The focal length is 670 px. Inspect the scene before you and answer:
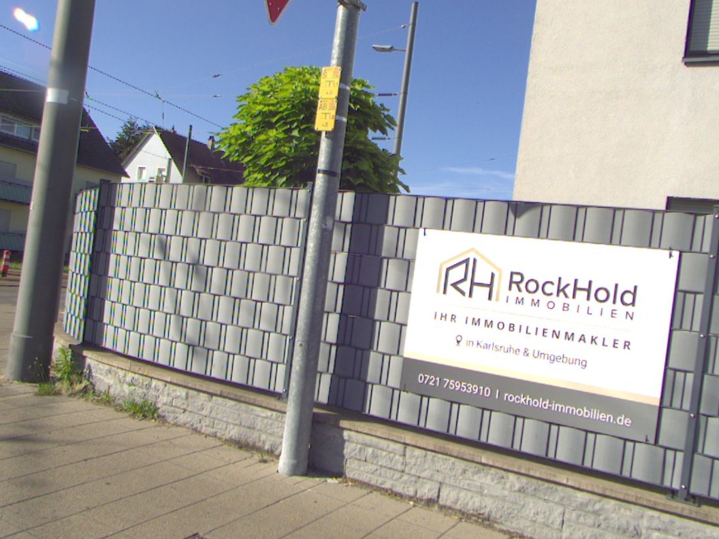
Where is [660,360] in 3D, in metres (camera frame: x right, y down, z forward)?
(1.60, 0.47, 3.61)

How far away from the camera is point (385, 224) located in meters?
4.42

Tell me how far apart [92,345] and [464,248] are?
371cm

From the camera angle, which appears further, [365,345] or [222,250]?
[222,250]

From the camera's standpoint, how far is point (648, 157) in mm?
8053

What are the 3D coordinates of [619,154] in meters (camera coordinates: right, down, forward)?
(3.12, -1.33, 8.19)

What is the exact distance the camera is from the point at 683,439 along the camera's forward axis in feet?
11.5

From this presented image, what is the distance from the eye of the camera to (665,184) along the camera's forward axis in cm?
794

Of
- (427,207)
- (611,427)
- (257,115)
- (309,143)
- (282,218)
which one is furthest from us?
(257,115)

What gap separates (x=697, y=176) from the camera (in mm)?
7825

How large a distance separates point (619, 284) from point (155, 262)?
352cm

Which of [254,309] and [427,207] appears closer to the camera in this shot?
[427,207]

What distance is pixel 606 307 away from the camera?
3.75 meters

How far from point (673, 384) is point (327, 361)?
82.7 inches

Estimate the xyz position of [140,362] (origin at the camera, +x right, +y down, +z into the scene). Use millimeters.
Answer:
(-1859, 760, 5633)

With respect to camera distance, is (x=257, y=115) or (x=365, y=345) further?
(x=257, y=115)

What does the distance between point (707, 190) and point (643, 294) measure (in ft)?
16.1

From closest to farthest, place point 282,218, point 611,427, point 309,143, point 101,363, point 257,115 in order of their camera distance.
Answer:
1. point 611,427
2. point 282,218
3. point 101,363
4. point 309,143
5. point 257,115

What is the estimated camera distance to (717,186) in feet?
25.4

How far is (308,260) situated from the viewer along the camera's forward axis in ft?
14.3

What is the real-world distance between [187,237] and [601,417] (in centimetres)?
325

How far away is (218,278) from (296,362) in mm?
1077

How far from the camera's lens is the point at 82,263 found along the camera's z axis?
6560mm
